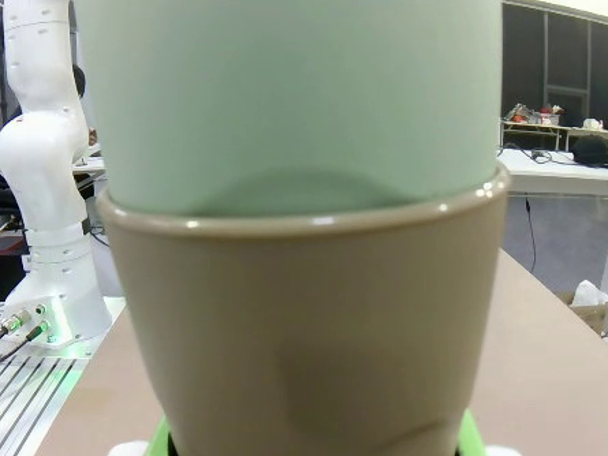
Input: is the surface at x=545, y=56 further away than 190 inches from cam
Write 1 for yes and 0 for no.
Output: 1
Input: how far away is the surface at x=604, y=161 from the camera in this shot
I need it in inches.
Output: 74.4
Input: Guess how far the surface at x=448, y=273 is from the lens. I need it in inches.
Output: 2.6
